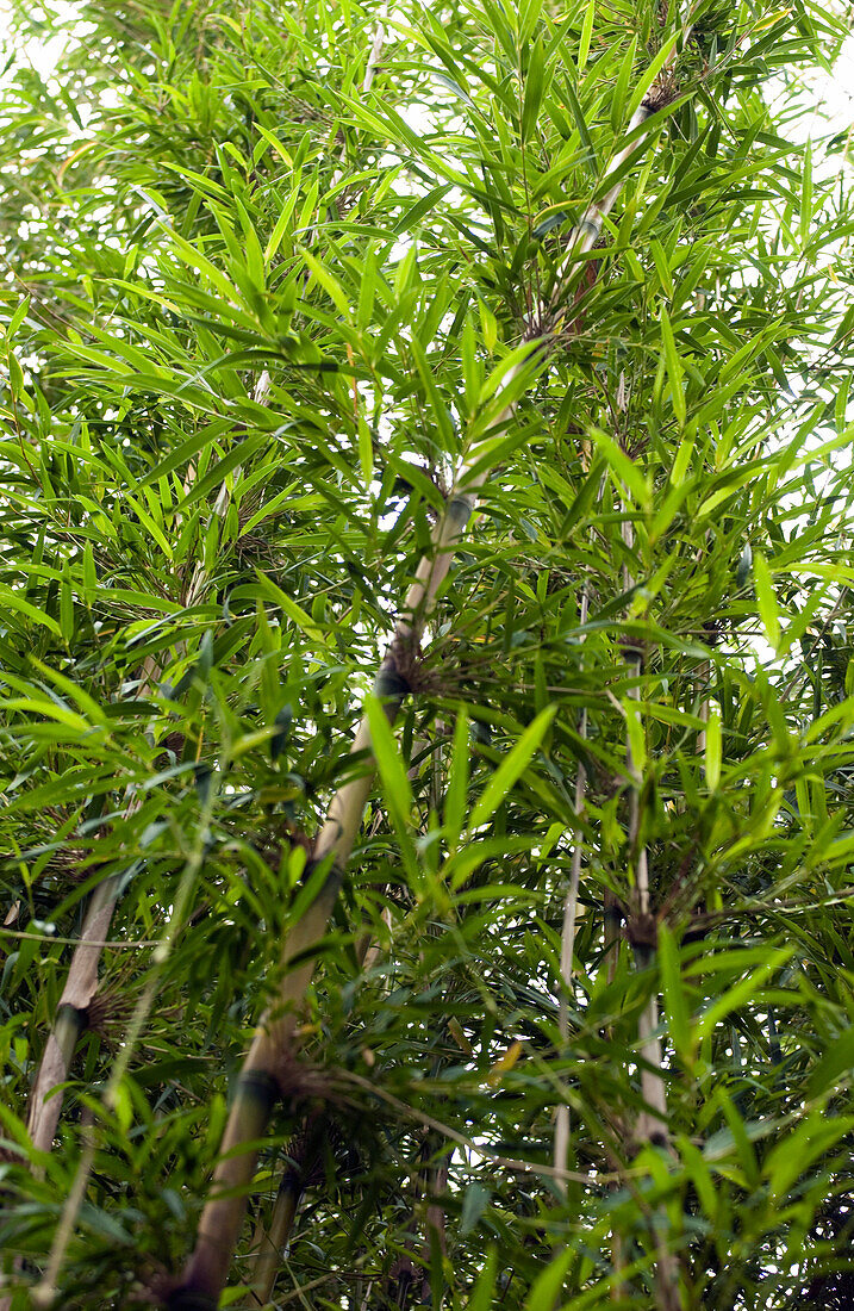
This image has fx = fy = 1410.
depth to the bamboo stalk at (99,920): 7.7 feet
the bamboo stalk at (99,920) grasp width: 0.1 feet
